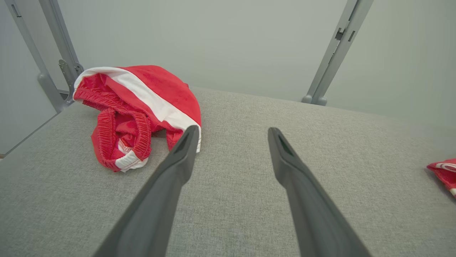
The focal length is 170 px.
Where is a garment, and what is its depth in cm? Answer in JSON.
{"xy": [144, 100], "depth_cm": 26.4}
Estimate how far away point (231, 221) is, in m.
0.18
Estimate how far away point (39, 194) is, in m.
0.18
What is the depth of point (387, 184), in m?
0.23
